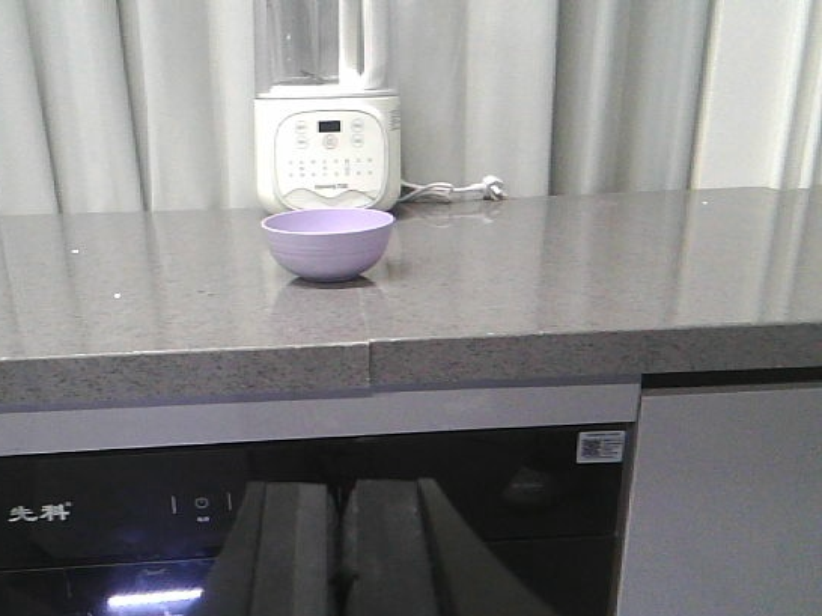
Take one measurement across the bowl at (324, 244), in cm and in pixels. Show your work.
Actual span ≈ 11.5 cm
Endpoints: (268, 244), (386, 244)
Apparent span = 386 − 268 = 118 px
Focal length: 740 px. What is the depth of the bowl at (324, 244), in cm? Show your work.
Depth = focal length × actual span / apparent span = 740 × 11.5 / 118 = 72.1 cm
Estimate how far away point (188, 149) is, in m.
1.155
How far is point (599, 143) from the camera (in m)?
1.186
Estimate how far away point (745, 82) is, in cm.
115.6
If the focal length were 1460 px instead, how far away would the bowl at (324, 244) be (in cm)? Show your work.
Depth = focal length × actual span / apparent span = 1460 × 11.5 / 118 = 142.3 cm
